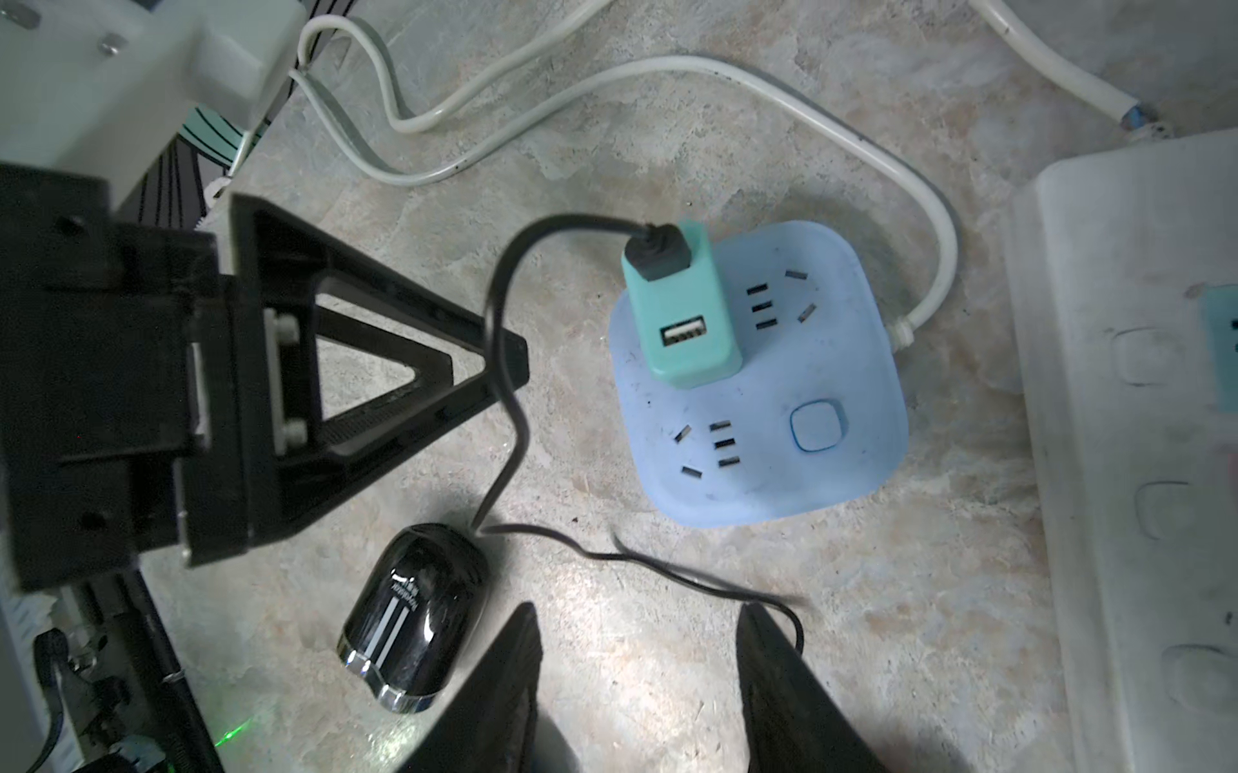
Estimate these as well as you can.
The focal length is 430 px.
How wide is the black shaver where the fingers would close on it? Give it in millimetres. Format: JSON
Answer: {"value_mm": 51}
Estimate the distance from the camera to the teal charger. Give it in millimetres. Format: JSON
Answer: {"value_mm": 119}
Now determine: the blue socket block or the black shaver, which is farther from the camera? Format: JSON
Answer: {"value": "black shaver"}
